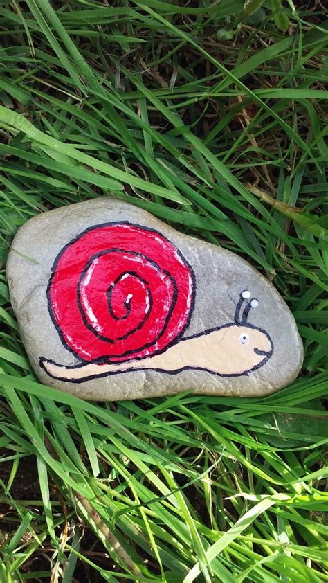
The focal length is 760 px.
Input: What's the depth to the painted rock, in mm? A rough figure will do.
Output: 289mm
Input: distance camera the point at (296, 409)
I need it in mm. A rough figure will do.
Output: 286mm
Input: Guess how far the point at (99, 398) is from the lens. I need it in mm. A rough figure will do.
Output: 290mm
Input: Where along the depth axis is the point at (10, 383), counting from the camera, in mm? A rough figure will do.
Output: 269mm
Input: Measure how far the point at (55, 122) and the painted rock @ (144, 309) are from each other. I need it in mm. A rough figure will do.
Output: 82mm
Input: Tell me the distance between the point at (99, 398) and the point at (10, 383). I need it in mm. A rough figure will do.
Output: 38mm
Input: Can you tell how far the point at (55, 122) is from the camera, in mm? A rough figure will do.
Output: 297mm
